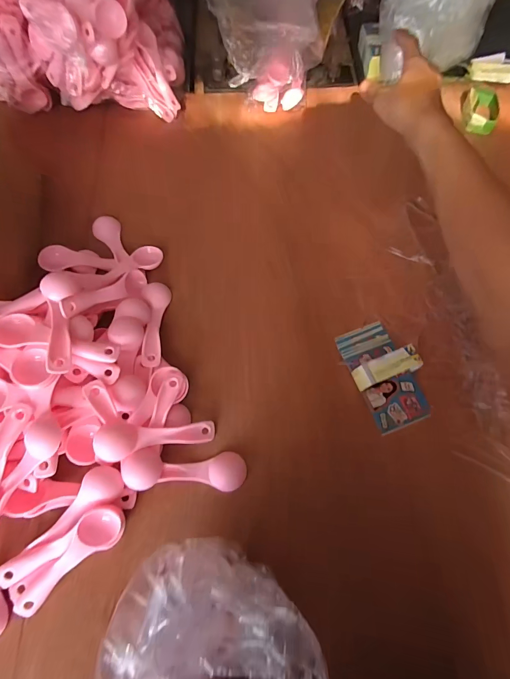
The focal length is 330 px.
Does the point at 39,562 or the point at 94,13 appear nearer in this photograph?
the point at 39,562

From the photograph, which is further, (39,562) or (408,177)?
(408,177)

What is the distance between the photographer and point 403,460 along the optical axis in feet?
1.10

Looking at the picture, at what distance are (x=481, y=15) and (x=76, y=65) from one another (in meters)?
0.58

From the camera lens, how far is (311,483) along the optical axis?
0.34m

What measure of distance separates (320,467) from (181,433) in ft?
0.48

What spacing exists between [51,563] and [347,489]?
285 mm

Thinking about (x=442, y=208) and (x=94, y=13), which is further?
(x=94, y=13)

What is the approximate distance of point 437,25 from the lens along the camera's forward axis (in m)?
0.48

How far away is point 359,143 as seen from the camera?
0.51 metres

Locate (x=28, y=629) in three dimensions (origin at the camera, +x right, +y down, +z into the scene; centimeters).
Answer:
(-20.1, 25.8, 29.6)

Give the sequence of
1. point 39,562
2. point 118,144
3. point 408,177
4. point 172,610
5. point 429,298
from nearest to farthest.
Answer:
point 172,610, point 39,562, point 429,298, point 408,177, point 118,144

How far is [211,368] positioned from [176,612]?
8.51 inches

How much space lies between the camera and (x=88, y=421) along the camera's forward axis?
33.2 cm

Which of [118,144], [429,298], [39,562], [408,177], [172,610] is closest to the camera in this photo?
[172,610]

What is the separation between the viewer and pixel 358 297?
1.323 ft

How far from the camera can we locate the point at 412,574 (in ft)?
0.99

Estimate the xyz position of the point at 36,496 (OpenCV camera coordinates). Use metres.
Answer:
(-0.201, 0.145, 0.307)

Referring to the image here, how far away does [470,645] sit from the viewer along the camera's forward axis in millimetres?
266

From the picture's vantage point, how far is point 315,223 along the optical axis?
445mm

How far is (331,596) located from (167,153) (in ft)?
1.95

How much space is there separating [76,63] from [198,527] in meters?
0.58

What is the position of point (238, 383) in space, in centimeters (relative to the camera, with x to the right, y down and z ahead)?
(-1.8, 4.9, 36.9)
